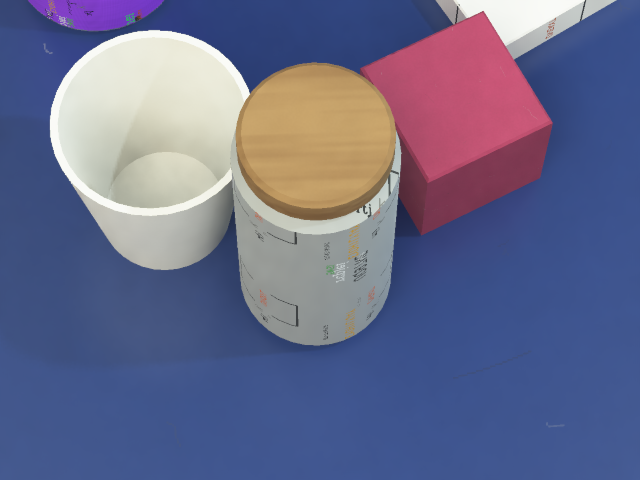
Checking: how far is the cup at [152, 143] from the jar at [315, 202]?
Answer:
About 17.2cm, straight-line.
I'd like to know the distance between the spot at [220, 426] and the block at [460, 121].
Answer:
The distance is about 15.7cm.
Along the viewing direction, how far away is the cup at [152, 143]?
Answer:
94.1cm from the camera.
